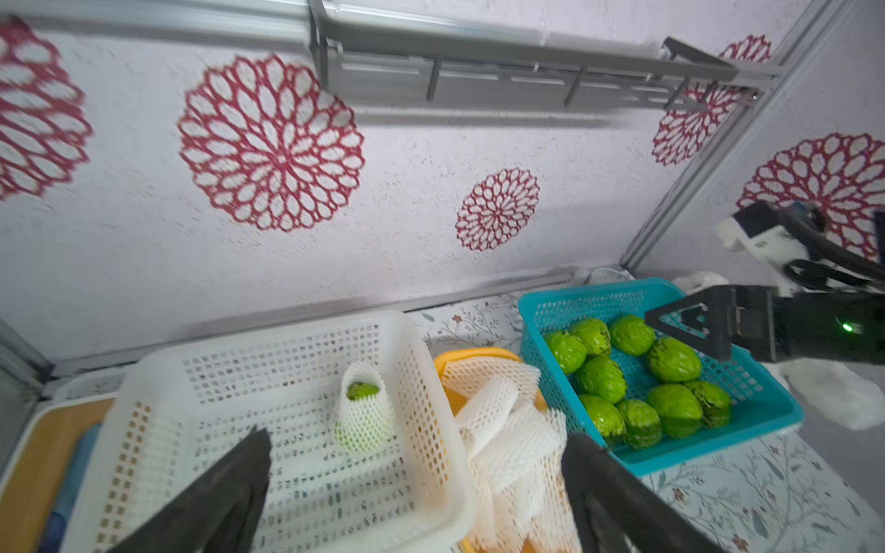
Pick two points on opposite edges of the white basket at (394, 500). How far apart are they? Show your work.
True span ≈ 35.7 cm
Edges: (100, 434), (456, 430)
Span in the image = √((456 − 100)² + (434 − 430)²) = 356 px
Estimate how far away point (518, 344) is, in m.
0.56
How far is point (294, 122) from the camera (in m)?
0.36
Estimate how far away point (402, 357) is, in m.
0.46
